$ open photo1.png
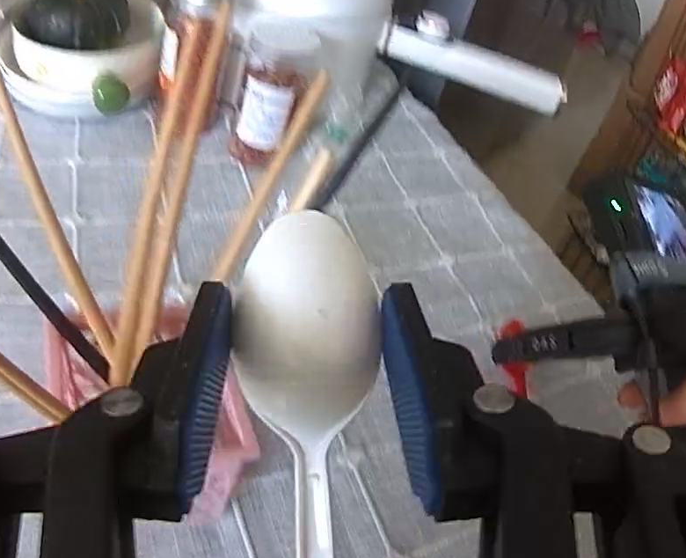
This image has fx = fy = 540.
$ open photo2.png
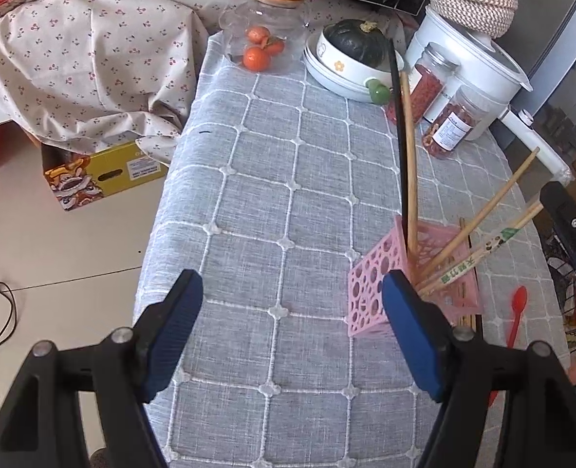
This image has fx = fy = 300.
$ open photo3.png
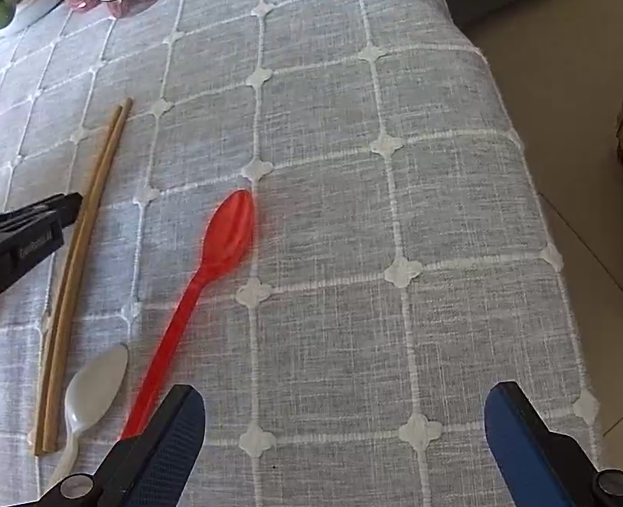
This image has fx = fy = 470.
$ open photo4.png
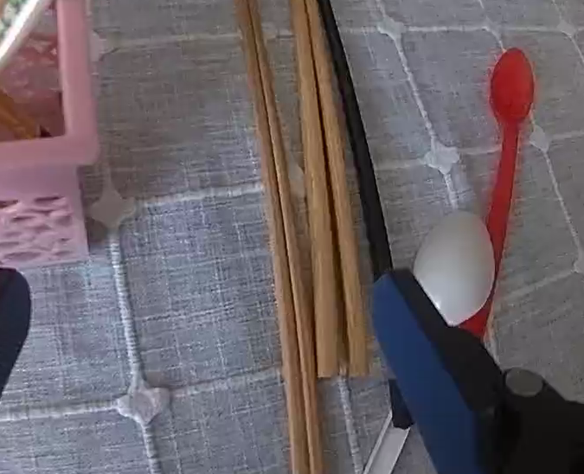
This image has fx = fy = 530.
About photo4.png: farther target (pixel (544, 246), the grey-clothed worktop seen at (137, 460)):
pixel (544, 246)
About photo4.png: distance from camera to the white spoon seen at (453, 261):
208 millimetres
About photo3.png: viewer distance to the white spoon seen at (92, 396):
216 millimetres
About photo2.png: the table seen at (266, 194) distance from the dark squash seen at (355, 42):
278 millimetres
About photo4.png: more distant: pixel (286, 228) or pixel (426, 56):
pixel (426, 56)
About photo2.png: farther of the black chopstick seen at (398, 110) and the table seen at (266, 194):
the table
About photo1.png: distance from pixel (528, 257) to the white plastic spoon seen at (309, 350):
400 millimetres
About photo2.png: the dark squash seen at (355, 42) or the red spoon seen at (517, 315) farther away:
the dark squash
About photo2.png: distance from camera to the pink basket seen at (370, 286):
239 millimetres
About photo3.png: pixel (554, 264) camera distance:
191 millimetres
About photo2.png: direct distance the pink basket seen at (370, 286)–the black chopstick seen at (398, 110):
143 millimetres
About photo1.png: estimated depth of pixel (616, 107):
1046 millimetres
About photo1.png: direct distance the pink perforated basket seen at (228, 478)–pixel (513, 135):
1190 millimetres
